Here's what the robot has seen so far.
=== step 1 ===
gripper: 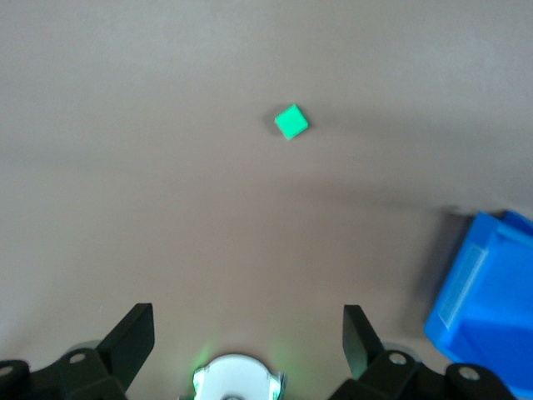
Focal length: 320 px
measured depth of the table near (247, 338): 0.64 m
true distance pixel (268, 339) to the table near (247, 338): 0.04 m
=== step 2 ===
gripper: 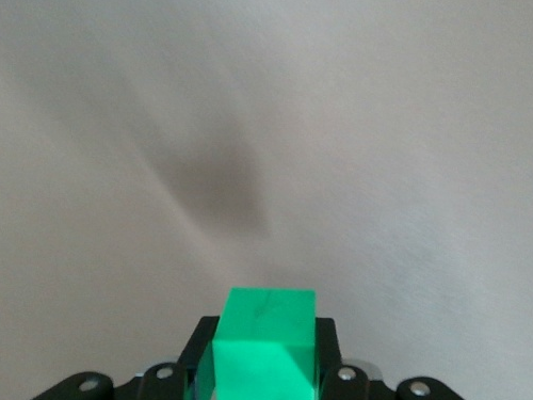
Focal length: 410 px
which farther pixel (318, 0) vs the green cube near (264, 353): Pixel (318, 0)
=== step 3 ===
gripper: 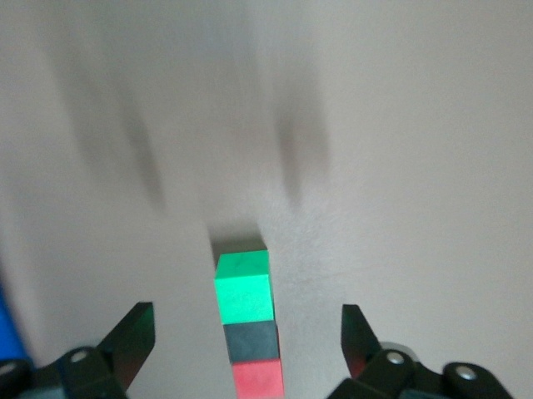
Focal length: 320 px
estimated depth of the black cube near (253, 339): 0.20 m
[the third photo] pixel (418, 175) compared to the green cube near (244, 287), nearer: The green cube near (244, 287)
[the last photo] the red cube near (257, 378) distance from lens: 0.21 m
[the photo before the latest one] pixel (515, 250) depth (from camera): 0.23 m
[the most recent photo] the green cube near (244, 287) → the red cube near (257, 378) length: 0.07 m
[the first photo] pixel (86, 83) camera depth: 0.48 m
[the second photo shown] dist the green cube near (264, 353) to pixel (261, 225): 0.11 m
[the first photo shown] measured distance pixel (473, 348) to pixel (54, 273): 0.78 m
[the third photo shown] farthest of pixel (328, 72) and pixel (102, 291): Pixel (102, 291)
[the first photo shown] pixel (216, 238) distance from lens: 0.57 m
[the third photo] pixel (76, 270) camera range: 0.24 m
